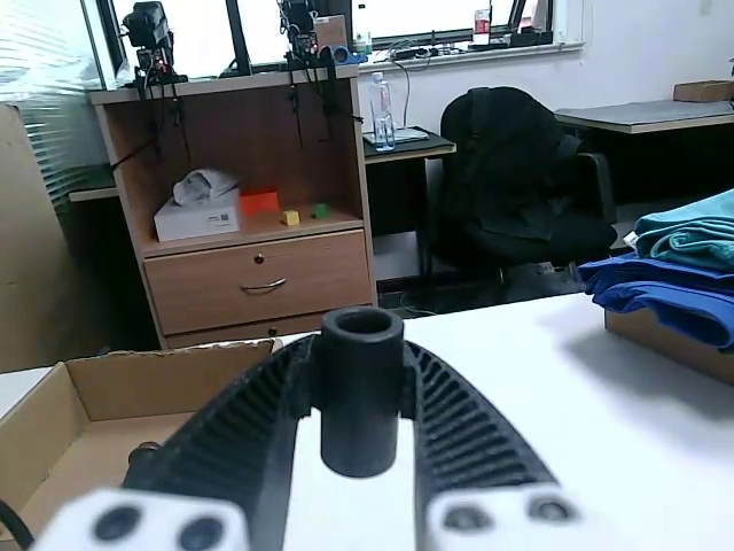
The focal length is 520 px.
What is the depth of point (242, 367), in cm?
33.3
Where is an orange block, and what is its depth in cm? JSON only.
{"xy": [254, 201], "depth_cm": 110.6}
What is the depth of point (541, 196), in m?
1.414
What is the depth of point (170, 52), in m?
0.896
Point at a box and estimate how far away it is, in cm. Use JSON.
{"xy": [210, 218], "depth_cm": 100.5}
